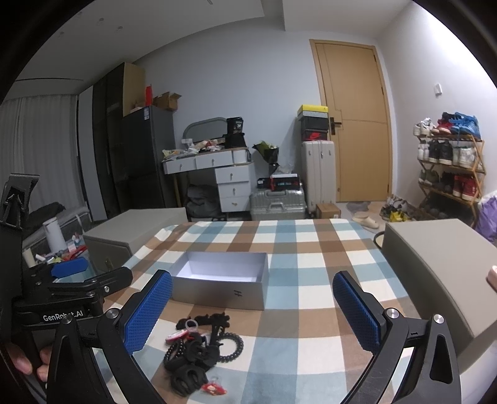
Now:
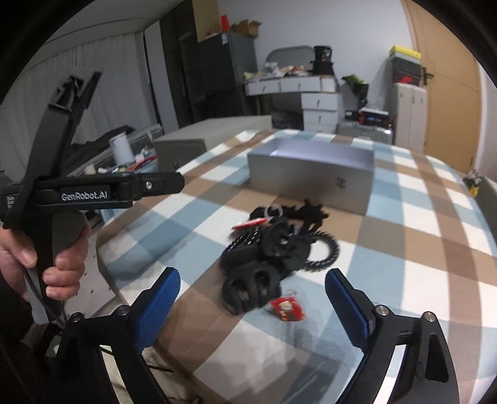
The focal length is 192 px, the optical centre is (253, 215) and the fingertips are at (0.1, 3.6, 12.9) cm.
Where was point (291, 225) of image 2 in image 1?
[203, 337]
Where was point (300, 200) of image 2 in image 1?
[211, 307]
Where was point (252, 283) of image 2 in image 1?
[187, 378]
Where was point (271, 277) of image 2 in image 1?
[198, 373]
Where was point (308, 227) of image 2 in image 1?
[217, 333]
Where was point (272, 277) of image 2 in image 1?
[198, 373]
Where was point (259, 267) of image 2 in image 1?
[189, 368]
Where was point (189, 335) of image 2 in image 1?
out of view
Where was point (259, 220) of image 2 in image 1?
[182, 333]
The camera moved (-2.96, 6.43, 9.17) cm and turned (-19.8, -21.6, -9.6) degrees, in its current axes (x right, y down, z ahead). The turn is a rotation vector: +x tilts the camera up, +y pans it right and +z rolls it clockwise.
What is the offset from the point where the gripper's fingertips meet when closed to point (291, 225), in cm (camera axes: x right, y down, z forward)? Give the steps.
Match in image 1: (203, 337)
Lens distortion: too large to triangulate
Estimated depth ≈ 17.4 cm
Right of the camera = (x − centre x) × depth / focal length = (291 − 253) × 17.4 / 192 = 3.4 cm
Down from the camera = (y − centre y) × depth / focal length = (225 − 215) × 17.4 / 192 = 0.9 cm
Offset = (right, down, depth) − fingertips = (3.4, 0.9, 17.4) − (0.1, 3.6, 12.9) = (3.3, -2.7, 4.5) cm
Would the fingertips close on that exact spot? no
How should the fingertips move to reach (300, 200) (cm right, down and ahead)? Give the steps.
Match in image 1: (211, 307)
Lens distortion: too large to triangulate
Estimated depth ≈ 27.0 cm
Right of the camera ≈ 6.7 cm
Down from the camera ≈ -2.3 cm
Offset = (right, down, depth) − fingertips = (6.7, -2.3, 27.0) − (0.1, 3.6, 12.9) = (6.6, -5.9, 14.1) cm
Would the fingertips close on that exact spot? no
